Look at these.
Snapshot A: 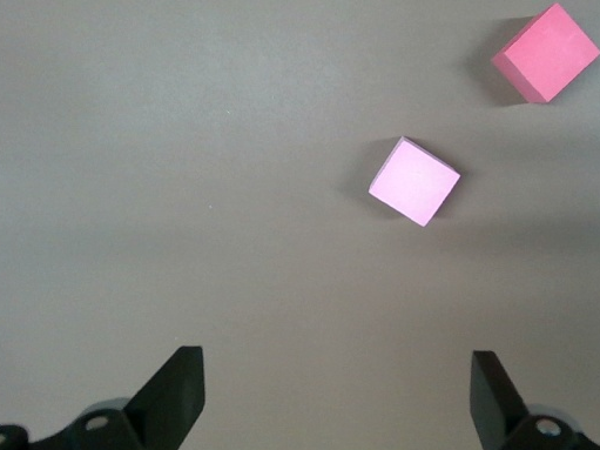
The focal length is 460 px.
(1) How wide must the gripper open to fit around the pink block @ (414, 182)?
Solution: 6.6 cm
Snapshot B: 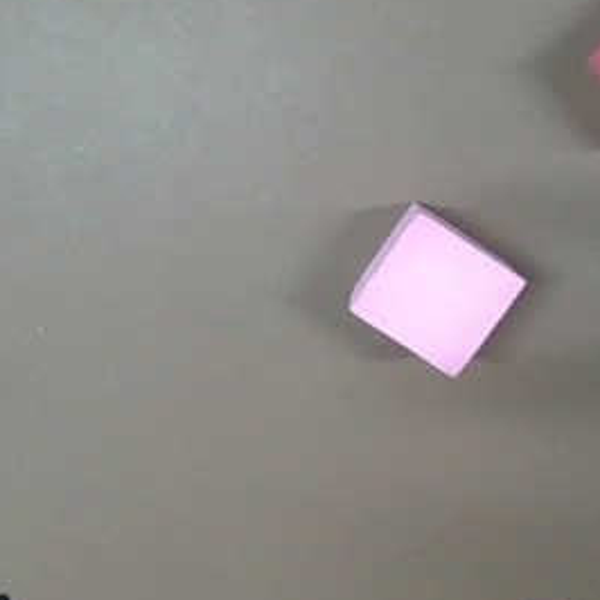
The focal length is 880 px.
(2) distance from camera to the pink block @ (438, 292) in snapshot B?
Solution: 42.9 cm
